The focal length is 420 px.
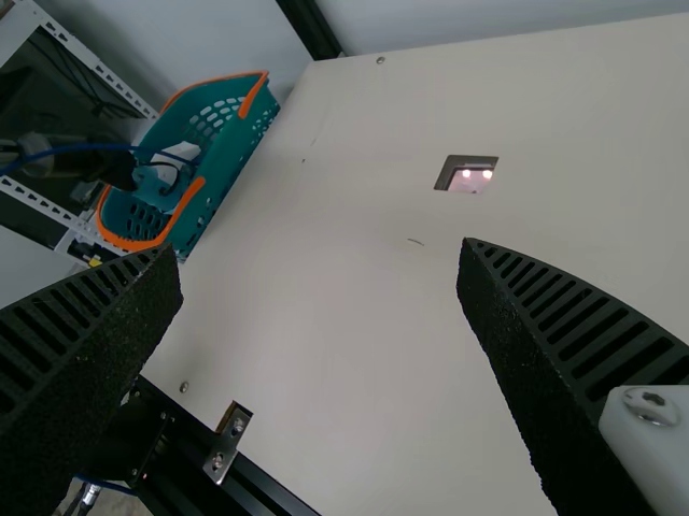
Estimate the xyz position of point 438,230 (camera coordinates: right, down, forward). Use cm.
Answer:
(10.2, -3.0, 46.2)

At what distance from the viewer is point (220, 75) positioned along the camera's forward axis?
104.2 centimetres

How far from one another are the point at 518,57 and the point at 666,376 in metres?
0.558

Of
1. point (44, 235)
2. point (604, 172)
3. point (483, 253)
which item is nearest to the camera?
point (483, 253)

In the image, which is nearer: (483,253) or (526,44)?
(483,253)

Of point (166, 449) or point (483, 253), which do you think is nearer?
point (483, 253)

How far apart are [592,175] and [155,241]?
1.914 feet

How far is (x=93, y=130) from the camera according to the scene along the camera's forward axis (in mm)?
1157

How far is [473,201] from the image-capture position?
45.8 cm

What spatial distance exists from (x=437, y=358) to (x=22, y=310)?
359 millimetres

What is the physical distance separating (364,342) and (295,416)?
10.6cm

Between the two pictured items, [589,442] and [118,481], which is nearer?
[589,442]

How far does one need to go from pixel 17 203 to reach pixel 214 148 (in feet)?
2.749

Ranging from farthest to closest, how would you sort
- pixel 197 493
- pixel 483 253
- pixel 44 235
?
pixel 44 235, pixel 197 493, pixel 483 253

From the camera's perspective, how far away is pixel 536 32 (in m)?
0.535

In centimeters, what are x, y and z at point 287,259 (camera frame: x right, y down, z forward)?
(-7.6, 0.3, 55.8)

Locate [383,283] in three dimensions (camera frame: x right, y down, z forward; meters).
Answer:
(0.042, 0.028, 0.465)

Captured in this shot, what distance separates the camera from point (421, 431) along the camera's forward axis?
371mm

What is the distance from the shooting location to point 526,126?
0.470 meters

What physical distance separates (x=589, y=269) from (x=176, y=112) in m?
0.812

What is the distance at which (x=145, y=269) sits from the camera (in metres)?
0.100

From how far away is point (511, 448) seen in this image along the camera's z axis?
0.332 m

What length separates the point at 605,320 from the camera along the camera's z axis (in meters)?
0.077
